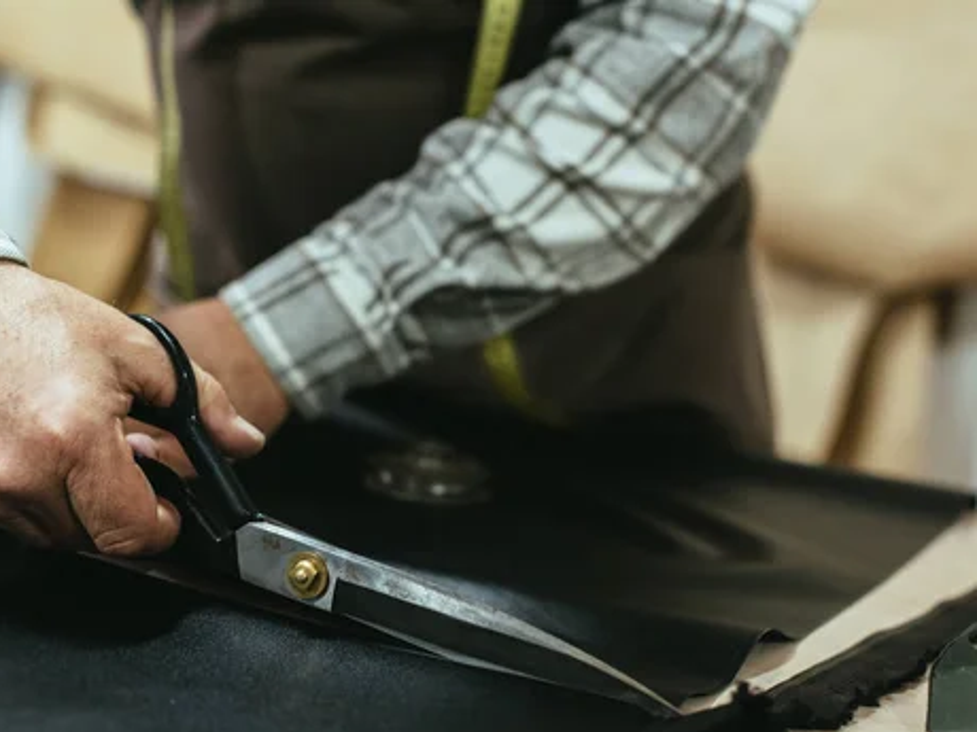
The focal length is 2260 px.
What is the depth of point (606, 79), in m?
1.055
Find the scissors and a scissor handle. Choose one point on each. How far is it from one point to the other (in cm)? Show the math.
Scissors: pixel (349, 569), depth ≈ 82.4 cm
Scissor handle: pixel (194, 444), depth ≈ 86.9 cm
Gap in the image plane ≈ 7.5 cm
Depth gap = 86.9 - 82.4 = 4.5 cm
Total distance = √(gap in the image plane² + depth gap²) = √(7.5² + 4.5²) = 8.7 cm
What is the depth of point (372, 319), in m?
1.028
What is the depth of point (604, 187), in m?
1.053
